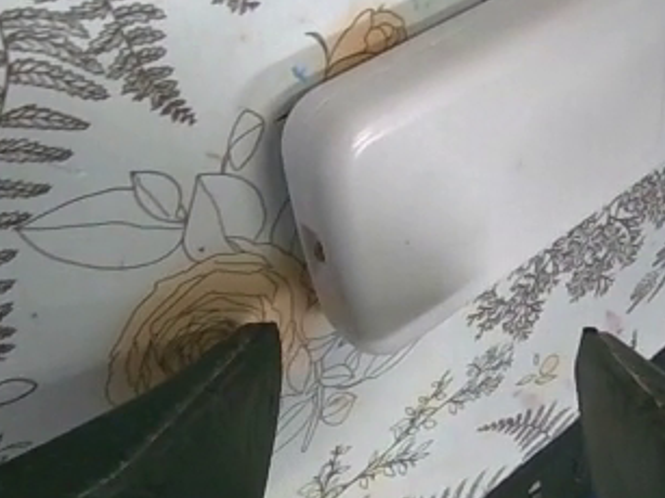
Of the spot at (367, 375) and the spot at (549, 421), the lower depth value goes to the spot at (367, 375).
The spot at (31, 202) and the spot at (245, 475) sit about 0.049 m from each other.
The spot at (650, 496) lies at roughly 0.094 m from the camera.
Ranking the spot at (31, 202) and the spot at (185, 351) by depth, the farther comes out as the spot at (185, 351).
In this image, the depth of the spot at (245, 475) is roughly 0.126 m.
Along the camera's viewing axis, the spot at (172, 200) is 0.135 m out.
